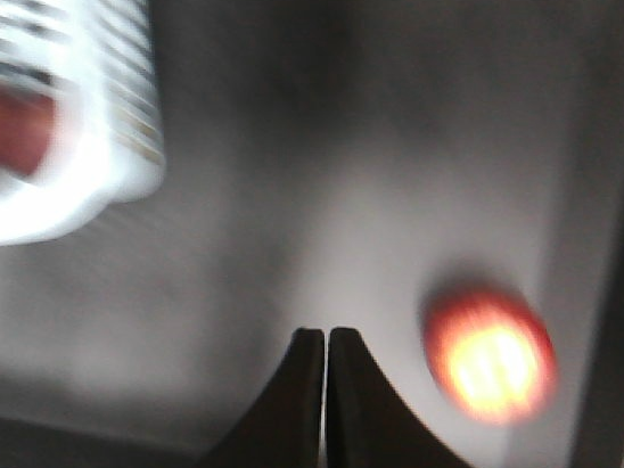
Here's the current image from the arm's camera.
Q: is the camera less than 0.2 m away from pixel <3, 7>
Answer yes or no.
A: no
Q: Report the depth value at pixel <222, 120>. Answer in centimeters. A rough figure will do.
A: Maybe 42 cm.
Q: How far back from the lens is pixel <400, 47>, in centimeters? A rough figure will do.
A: Roughly 41 cm from the viewpoint.
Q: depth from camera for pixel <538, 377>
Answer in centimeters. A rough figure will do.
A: Around 33 cm.
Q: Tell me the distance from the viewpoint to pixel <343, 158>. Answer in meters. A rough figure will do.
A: 0.41 m, roughly.
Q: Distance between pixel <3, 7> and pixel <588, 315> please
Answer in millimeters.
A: About 479 mm, straight-line.
